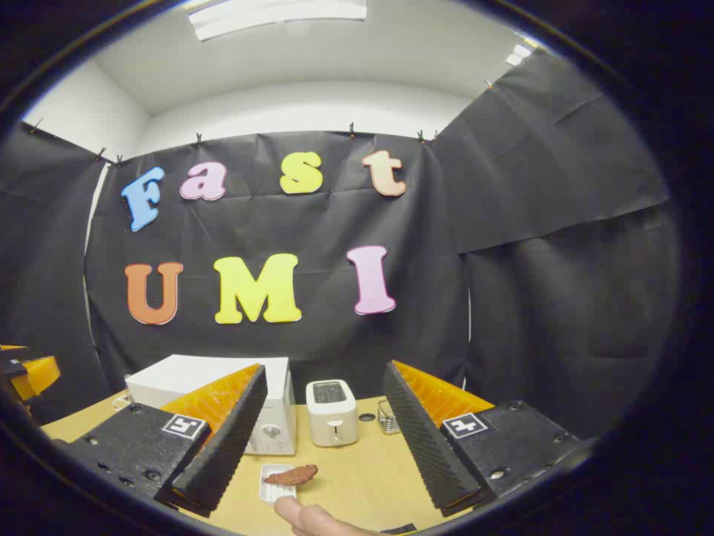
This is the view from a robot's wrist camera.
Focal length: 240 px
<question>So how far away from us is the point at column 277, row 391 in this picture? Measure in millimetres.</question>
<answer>442 millimetres</answer>
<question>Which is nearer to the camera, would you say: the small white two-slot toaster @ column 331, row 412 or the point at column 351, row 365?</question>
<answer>The small white two-slot toaster @ column 331, row 412</answer>
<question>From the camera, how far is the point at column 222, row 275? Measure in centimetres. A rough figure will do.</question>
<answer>85 centimetres</answer>
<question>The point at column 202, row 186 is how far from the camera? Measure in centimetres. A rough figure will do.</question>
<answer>85 centimetres</answer>
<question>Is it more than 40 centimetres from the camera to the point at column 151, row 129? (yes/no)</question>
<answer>Yes</answer>
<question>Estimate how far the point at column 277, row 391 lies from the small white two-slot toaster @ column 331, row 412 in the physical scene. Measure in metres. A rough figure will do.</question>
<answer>0.15 metres</answer>
